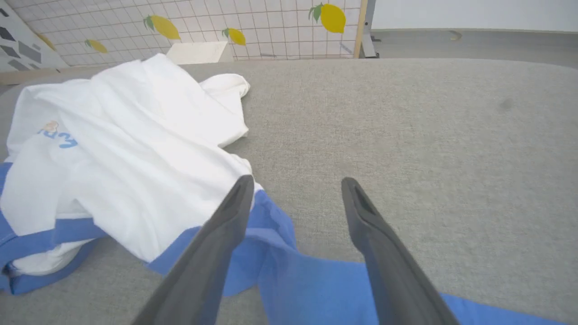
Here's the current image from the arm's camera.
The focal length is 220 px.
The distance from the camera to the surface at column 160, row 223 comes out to 16.0 cm.
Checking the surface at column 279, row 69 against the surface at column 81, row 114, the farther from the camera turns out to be the surface at column 279, row 69.
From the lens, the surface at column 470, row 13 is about 79.5 cm away.
